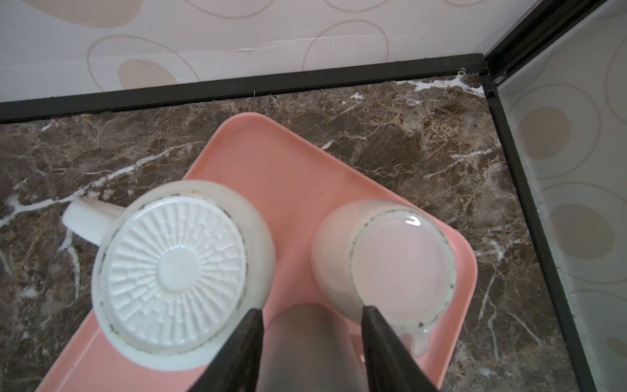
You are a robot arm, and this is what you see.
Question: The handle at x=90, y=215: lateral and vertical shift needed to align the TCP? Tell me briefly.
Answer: Slide 12.3 cm left and 2.2 cm up.

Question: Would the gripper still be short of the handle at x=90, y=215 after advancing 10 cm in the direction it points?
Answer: no

